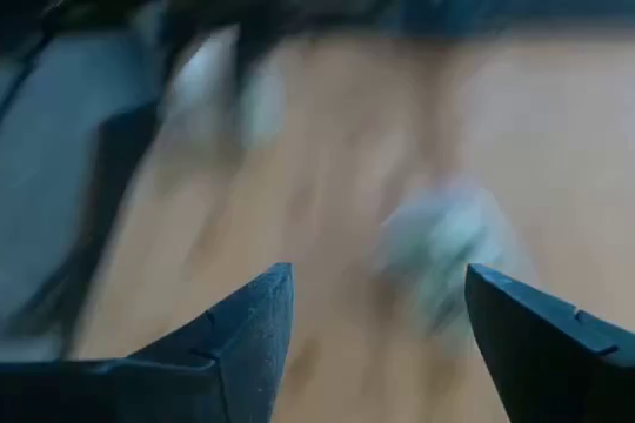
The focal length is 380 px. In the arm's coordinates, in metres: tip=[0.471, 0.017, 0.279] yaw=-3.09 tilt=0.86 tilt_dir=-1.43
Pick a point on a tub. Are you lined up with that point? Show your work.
Tub: at (442, 240)
Spot straight below the gripper: (387, 376)
Gap right in the picture ≈ 0.066 m
Gap up in the picture ≈ 0.135 m
Picture right, in the arm's axes = (cos(yaw), sin(yaw)) = (cos(-3.09), sin(-3.09)) = (-0.999, -0.052)
Picture up, in the arm's axes = (-sin(yaw), cos(yaw)) = (0.052, -0.999)
Move = gap right × picture right + gap up × picture up = 0.066 × (-0.999, -0.052) + 0.135 × (0.052, -0.999) = (-0.059, -0.138) m
Target = tip + move = (0.471, 0.017) + (-0.059, -0.138) = (0.412, -0.121) m
Length of the move = √((-0.059)² + (-0.138)²) = 0.150 m
Lined up (within 0.02 m)? 0.150 ≥ 0.02, so no
